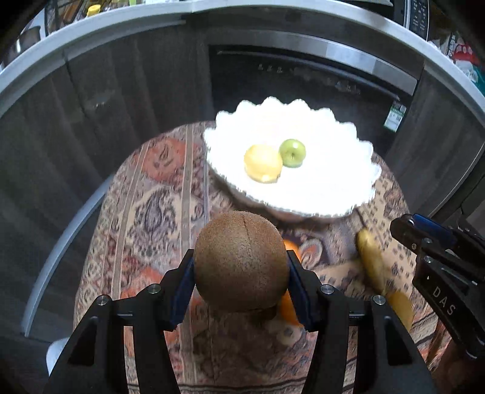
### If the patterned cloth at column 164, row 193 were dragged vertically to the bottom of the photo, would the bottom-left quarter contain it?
yes

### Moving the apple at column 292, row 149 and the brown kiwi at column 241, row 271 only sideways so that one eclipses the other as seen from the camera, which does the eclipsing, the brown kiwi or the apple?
the brown kiwi

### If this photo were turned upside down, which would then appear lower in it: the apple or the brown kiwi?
the apple

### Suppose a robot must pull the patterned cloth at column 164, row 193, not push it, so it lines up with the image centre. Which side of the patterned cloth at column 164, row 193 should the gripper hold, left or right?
right

